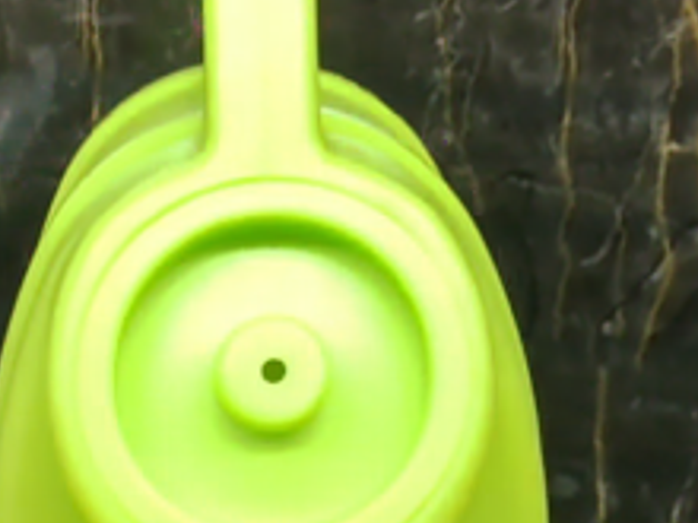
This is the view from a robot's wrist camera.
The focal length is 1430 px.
Give the depth of the surface at x=493, y=204 relative to the camera. It's roughly 45.1 cm from the lens.
How far from the camera would you say the surface at x=696, y=328 is? Approximately 47.0 cm.
Tell me if the surface at x=636, y=499 is beyond 27 cm from the camera. Yes or no? Yes.
The surface at x=493, y=204 to the surface at x=636, y=499, how far? About 11.0 cm.
What's the z-distance of the surface at x=423, y=39 from the camera? It's roughly 44.0 cm from the lens.
Tell me how far into the scene the surface at x=448, y=45 sits, measured from the camera. Somewhere near 44.2 cm.
